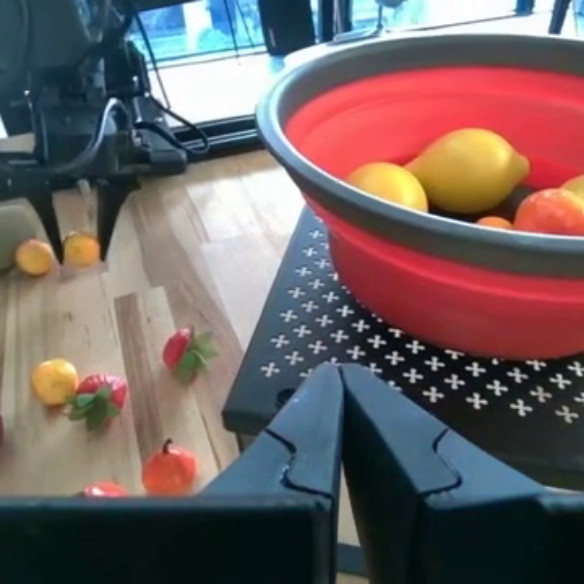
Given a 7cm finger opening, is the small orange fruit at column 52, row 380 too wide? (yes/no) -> no
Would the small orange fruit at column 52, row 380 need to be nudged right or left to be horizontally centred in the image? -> right
